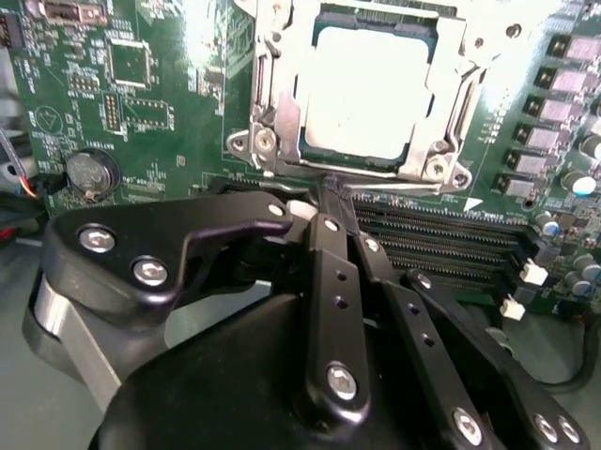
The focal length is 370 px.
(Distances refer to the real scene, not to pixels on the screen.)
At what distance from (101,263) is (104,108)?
0.113 m

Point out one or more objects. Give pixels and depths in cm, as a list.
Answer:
- cpu (362, 89): 13.5 cm
- cover (271, 103): 14.2 cm

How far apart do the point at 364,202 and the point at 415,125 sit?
4.0cm

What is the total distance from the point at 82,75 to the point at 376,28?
11.8 cm

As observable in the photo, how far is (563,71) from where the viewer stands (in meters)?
0.126

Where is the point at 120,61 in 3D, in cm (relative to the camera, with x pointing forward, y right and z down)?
(14.7, -7.1, -6.4)

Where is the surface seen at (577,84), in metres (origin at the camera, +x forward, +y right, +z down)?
(0.128, 0.097, -0.048)

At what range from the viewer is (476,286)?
0.177 metres

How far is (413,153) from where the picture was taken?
5.71 inches

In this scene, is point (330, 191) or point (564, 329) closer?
point (330, 191)

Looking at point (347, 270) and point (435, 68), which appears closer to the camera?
point (347, 270)

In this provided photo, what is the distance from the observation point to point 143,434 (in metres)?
0.050

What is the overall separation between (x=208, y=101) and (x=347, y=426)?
130mm

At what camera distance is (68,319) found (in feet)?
0.239

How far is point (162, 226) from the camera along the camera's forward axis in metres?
0.086

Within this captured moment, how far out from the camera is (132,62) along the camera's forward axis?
0.146 m

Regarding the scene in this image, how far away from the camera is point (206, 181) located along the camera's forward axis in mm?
168

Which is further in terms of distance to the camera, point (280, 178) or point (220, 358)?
point (280, 178)
